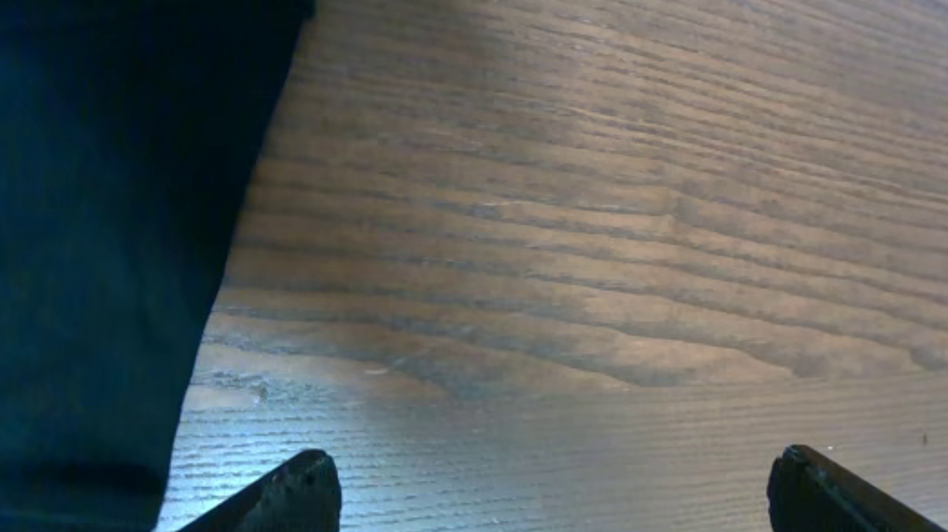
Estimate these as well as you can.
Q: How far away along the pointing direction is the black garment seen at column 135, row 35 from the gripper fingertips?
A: roughly 10.8 centimetres
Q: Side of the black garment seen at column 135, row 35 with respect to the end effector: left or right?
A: left
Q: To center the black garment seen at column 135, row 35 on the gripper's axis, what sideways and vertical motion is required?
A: left: 12.0 centimetres; up: 5.9 centimetres
